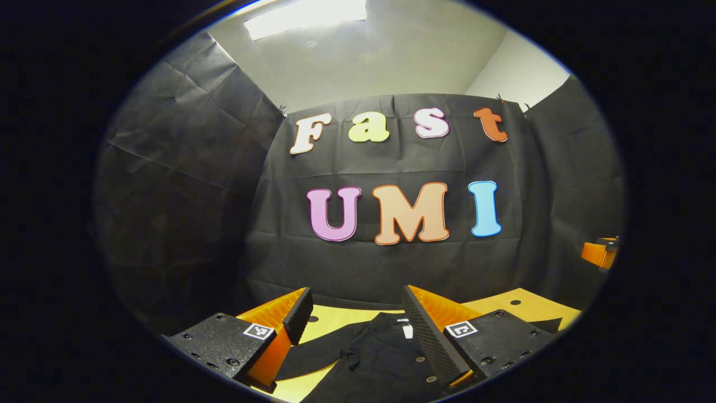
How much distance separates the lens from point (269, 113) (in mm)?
978

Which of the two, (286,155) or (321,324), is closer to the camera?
(321,324)

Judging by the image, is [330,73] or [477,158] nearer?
[477,158]

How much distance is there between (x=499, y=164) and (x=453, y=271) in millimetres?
644

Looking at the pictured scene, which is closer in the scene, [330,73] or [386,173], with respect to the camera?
[386,173]

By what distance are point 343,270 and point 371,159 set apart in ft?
2.132

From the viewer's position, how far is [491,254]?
0.605m

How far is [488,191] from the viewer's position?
2.247 feet

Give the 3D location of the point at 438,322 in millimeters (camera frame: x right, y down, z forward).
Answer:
(48, 79, 73)

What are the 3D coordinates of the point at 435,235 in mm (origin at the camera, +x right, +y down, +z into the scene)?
(347, 162, 726)

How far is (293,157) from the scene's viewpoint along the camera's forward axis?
3.411ft

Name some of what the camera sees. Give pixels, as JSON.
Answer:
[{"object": "yellow table", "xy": [526, 305]}]

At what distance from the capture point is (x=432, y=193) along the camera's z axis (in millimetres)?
762

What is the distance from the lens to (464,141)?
2.429 ft

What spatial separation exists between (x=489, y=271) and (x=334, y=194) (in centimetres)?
89.4

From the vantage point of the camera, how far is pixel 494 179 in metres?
0.673

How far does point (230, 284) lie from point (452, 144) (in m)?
1.444

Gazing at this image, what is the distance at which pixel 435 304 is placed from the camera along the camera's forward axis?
9.6cm
